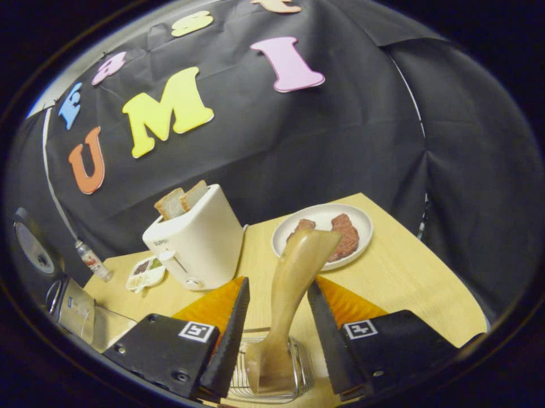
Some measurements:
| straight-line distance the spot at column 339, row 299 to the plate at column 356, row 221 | 307 mm |
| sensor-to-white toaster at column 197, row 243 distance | 273 mm |
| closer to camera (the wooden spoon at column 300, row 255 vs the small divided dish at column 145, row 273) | the wooden spoon |
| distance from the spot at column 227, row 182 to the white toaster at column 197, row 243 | 343 mm |
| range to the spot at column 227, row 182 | 579 mm |
